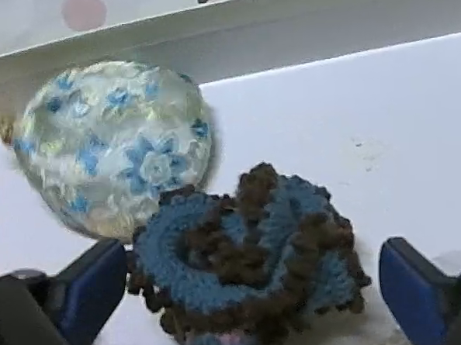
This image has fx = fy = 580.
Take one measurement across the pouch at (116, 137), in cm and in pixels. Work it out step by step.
True size: about 9.1 cm
Edge pixels: (42, 199), (189, 79)
Size in pixels = sqrt((189 - 42)^2 + (199 - 79)^2) = 190 px
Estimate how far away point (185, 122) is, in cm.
26.3
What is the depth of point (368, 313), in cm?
20.6
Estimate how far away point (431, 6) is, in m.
0.291
